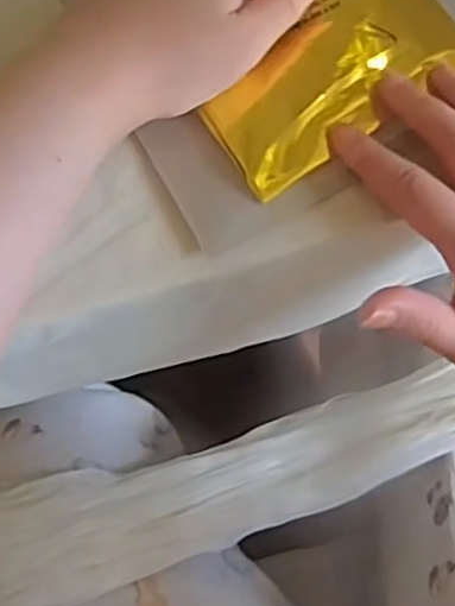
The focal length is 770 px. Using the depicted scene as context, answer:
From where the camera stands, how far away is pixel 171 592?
520mm

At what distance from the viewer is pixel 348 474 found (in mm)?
539

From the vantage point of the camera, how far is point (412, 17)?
34.9 cm

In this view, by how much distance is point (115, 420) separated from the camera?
0.60 m

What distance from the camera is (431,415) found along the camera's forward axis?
52.4cm

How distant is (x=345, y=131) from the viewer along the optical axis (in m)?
0.34

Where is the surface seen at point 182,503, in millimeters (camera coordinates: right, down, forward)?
(-27, 120, 529)

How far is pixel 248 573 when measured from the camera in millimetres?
566

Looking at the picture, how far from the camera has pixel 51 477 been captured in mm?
531

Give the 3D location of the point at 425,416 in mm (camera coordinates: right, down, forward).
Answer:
(130, 71, 524)

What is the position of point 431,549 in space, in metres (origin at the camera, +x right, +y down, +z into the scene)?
(0.132, 0.151, 0.530)

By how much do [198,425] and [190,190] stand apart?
23.91 inches

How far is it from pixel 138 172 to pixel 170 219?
2.8cm

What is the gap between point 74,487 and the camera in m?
0.53
